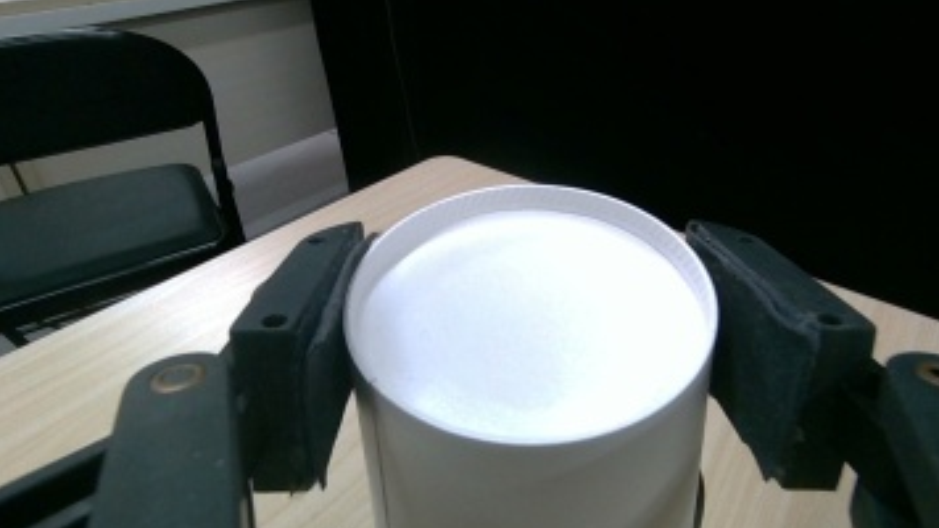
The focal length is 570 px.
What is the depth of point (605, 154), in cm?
124.6
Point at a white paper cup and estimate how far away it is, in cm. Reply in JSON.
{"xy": [531, 336], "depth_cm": 8.3}
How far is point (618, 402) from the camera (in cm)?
7.4
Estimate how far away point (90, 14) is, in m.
1.232
